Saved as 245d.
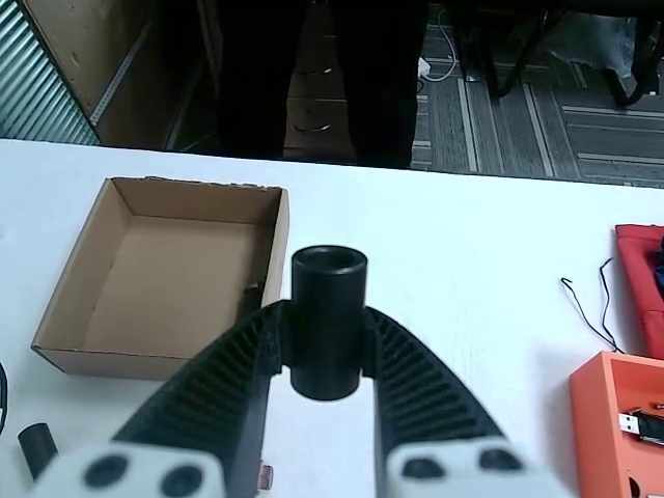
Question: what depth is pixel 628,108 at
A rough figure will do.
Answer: 58in

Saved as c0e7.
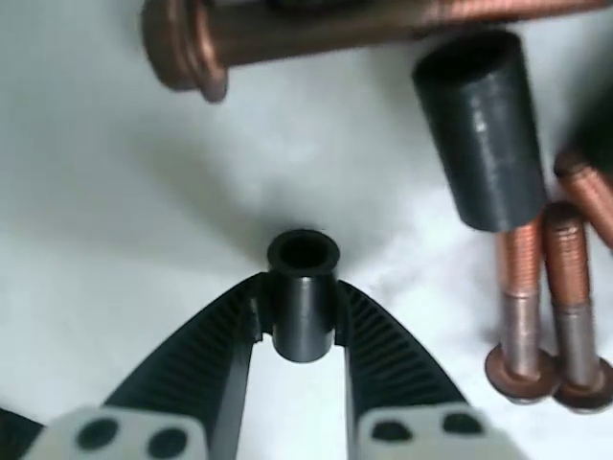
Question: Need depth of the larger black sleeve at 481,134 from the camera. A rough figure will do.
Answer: 3in

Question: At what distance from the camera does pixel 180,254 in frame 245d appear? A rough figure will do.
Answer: 16in

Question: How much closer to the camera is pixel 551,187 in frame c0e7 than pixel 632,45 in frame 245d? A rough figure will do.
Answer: 61in

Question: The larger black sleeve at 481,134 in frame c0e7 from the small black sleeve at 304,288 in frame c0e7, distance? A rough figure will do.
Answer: 2in

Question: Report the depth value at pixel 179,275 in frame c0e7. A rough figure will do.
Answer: 5in

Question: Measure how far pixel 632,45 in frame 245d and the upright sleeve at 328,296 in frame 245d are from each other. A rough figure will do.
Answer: 77in

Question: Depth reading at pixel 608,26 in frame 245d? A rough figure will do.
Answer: 67in

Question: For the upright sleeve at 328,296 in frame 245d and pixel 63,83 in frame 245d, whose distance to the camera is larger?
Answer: Pixel 63,83 in frame 245d

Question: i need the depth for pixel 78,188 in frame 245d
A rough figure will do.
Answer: 17in

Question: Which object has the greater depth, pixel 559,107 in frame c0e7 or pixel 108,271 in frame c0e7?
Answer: Pixel 108,271 in frame c0e7

